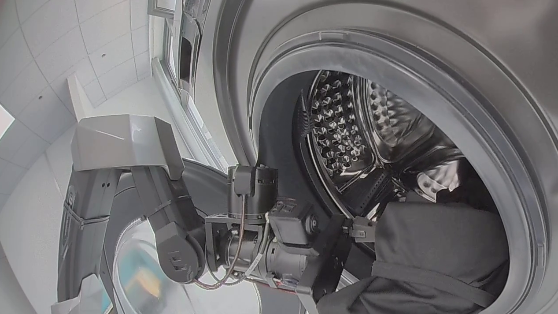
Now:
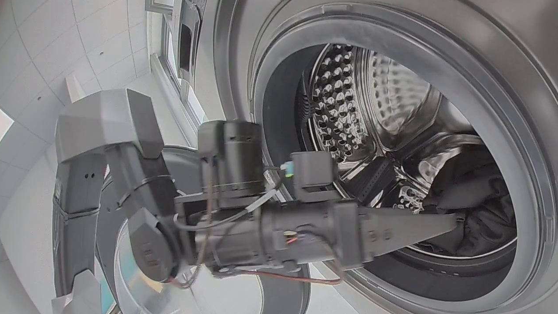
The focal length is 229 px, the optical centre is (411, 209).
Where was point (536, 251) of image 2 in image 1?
[528, 273]
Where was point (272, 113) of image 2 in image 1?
[270, 129]
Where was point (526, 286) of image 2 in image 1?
[519, 305]
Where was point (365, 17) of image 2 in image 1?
[361, 45]
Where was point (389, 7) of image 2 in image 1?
[385, 36]
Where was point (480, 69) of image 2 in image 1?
[473, 102]
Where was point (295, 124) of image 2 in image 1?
[293, 138]
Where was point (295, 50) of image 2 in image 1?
[293, 73]
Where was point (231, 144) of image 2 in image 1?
moved
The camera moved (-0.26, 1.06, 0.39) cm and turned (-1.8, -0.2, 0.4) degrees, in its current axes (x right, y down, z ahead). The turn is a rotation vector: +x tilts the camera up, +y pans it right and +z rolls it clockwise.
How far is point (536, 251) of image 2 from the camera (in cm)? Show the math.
Same point in image 1: (528, 273)
Lens distortion: too large to triangulate
Depth ~ 13.4 cm
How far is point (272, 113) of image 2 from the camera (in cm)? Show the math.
Same point in image 1: (270, 129)
Lens distortion: too large to triangulate
Depth ~ 20.5 cm
